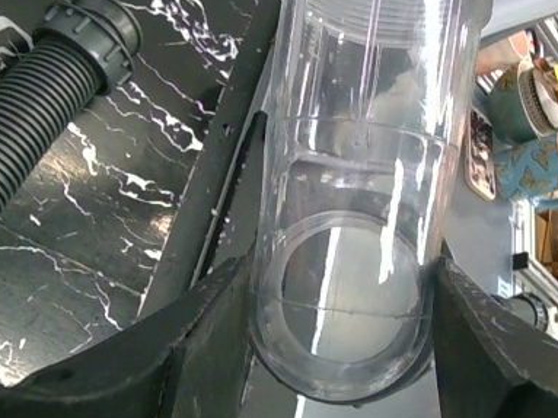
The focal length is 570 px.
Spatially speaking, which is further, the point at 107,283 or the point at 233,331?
the point at 107,283

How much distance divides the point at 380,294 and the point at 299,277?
1.9 cm

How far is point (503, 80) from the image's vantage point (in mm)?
891

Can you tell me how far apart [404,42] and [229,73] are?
0.433 meters

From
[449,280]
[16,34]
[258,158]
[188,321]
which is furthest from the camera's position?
[258,158]

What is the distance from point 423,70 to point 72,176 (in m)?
0.335

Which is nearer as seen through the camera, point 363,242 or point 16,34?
point 363,242

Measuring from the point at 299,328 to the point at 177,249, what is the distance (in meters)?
0.339

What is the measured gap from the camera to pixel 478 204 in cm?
81.6

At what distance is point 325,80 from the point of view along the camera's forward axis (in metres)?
0.127

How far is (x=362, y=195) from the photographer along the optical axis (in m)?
0.125

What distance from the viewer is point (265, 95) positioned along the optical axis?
56.3cm

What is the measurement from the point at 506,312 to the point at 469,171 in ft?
2.449

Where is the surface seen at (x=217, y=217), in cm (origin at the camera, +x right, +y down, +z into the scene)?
(-5.1, 0.7, 49.5)

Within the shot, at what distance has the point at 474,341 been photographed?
9.1 centimetres

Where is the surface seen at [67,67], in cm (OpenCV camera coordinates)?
(-13.2, -9.0, 37.4)

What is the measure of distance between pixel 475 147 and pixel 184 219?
0.533m

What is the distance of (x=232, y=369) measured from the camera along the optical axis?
0.118 m

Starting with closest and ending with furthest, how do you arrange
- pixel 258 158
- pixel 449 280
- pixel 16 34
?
pixel 449 280
pixel 16 34
pixel 258 158

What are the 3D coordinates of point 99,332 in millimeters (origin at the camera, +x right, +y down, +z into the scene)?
(-118, 82, 396)

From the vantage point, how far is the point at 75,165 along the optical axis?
1.357 feet

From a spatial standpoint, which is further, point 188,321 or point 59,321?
point 59,321

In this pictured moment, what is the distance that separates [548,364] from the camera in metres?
0.077
